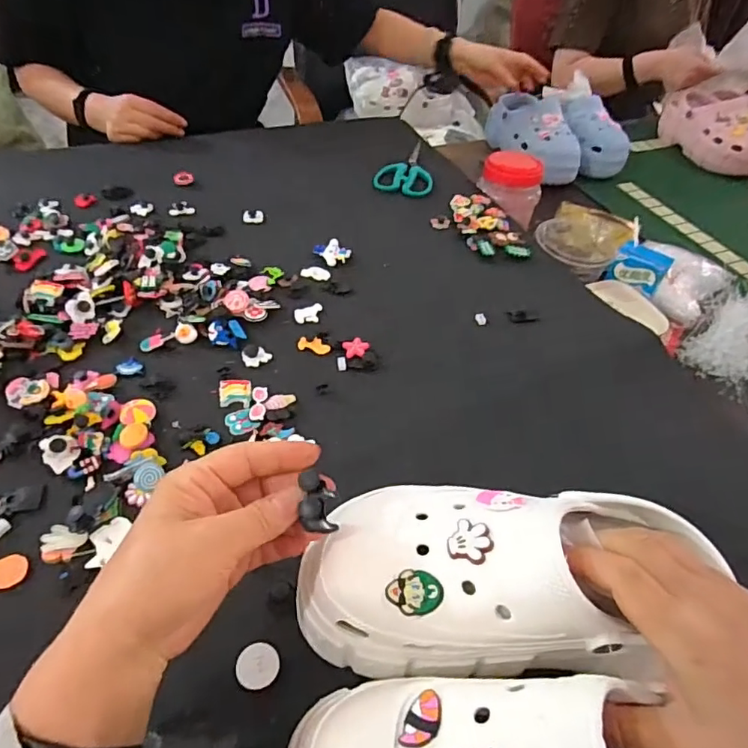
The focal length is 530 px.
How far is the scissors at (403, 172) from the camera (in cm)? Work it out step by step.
Edge pixels: (372, 181), (433, 181)
True size across the line of sight ≈ 9.4 cm
Size in the image = 433 − 372 = 61 px
Depth = focal length × true size ÷ size in the image = 530 × 9.4 ÷ 61 = 81.7 cm
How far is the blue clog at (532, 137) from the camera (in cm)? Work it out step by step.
Edge pixels: (485, 138), (577, 139)
True size across the line of sight ≈ 19.2 cm
Size in the image = √((577 − 485)² + (139 − 138)²) = 92 px
Depth = focal length × true size ÷ size in the image = 530 × 19.2 ÷ 92 = 110.6 cm
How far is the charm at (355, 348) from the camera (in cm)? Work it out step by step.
Edge pixels: (341, 346), (370, 346)
True size across the line of sight ≈ 2.9 cm
Size in the image = 370 − 341 = 29 px
Depth = focal length × true size ÷ size in the image = 530 × 2.9 ÷ 29 = 53.0 cm
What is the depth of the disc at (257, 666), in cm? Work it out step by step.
Edge pixels: (257, 641), (257, 691)
True size across the line of sight ≈ 3.0 cm
Size in the image = 691 − 641 = 50 px
Depth = focal length × true size ÷ size in the image = 530 × 3.0 ÷ 50 = 31.8 cm
